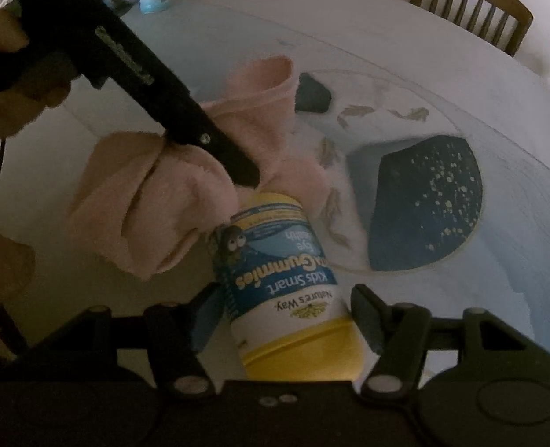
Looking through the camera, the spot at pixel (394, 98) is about 33cm away.
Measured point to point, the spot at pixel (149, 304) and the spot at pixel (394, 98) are 32cm apart.
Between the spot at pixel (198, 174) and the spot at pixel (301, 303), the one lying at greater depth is the spot at pixel (198, 174).
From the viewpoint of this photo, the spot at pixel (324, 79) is 34cm away.
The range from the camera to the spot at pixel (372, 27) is 42cm.
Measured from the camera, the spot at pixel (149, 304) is 21cm away.
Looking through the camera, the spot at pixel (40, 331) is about 19cm away.
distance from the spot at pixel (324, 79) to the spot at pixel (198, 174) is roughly 25cm
